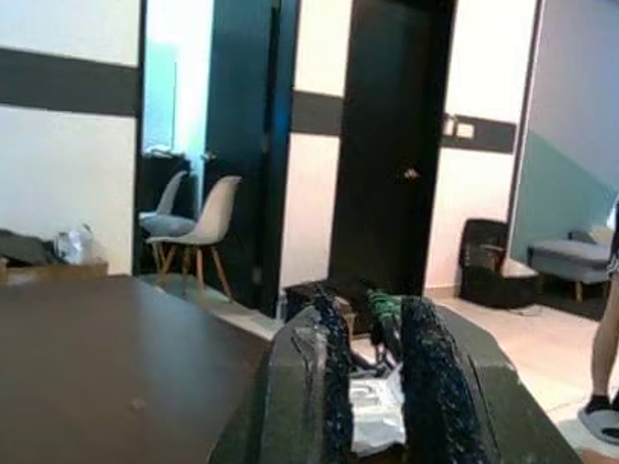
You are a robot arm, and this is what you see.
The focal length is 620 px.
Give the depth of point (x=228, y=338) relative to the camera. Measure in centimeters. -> approximately 85.4 cm
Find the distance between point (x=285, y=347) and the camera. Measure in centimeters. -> approximately 8.9 cm
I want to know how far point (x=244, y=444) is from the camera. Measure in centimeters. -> approximately 7.3 cm
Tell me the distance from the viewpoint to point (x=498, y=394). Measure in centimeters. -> approximately 7.9 cm
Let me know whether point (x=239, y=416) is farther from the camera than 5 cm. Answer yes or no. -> yes
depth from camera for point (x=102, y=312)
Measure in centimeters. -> approximately 93.2 cm
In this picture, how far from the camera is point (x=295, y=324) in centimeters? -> approximately 9.6 cm
